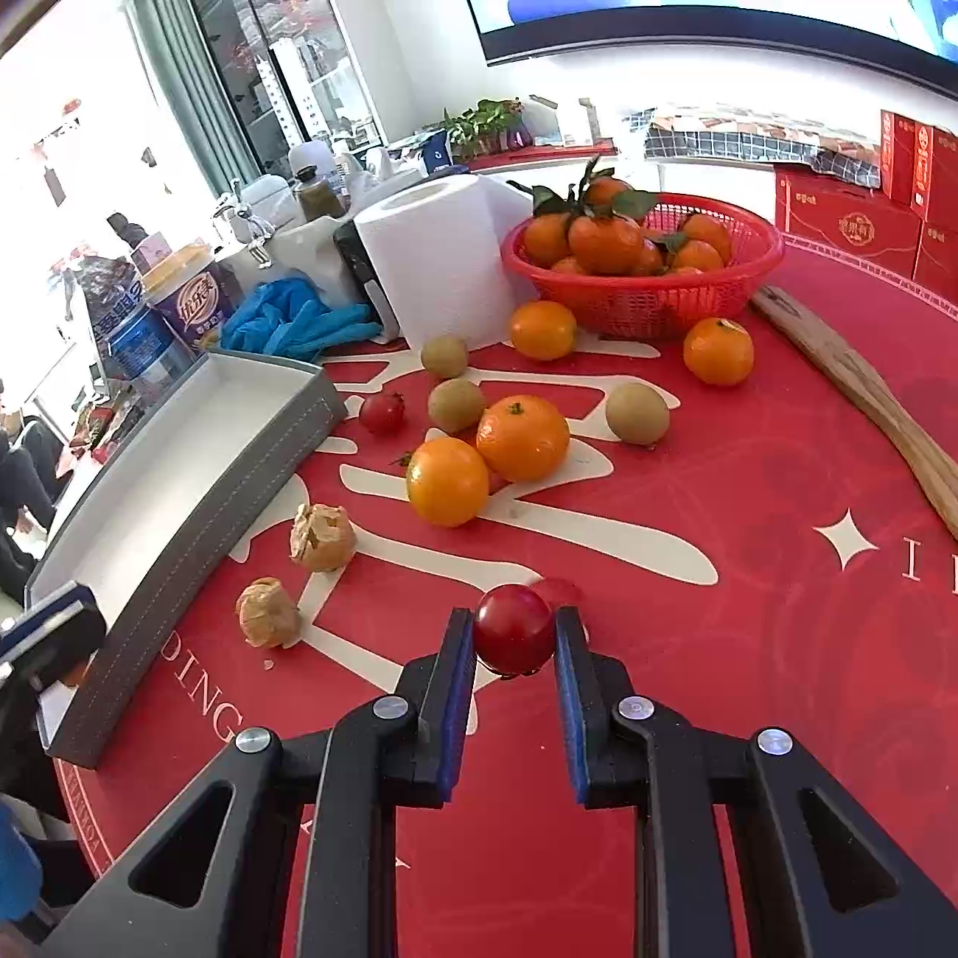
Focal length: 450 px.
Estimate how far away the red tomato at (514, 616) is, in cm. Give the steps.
True size ~ 2.5 cm
Endpoints: (514, 584), (514, 675)
Apparent size = 675 - 584 = 91 px
Depth = focal length * true size / apparent size = 450 * 2.5 / 91 = 12.4 cm
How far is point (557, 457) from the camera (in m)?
0.192
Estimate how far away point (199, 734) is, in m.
0.153
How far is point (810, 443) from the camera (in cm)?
18.2
